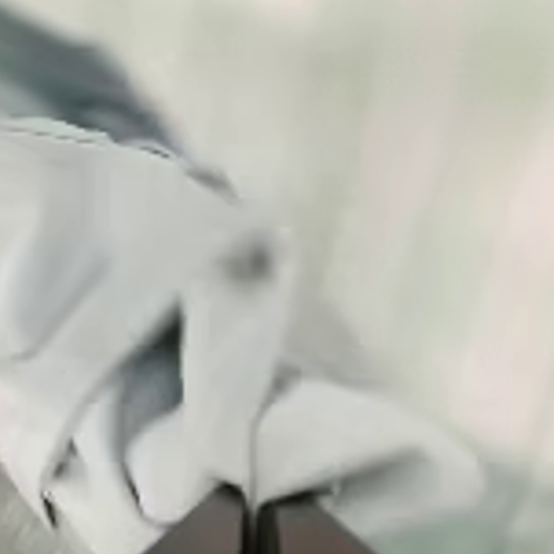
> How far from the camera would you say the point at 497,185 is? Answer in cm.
37.0
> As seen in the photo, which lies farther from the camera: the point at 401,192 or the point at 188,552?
point at 401,192
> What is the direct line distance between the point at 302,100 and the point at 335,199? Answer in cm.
5.5
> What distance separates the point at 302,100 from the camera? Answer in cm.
43.0
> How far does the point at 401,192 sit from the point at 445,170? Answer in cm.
2.3
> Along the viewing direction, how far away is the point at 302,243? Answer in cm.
42.3
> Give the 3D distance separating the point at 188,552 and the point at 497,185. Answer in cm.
26.7
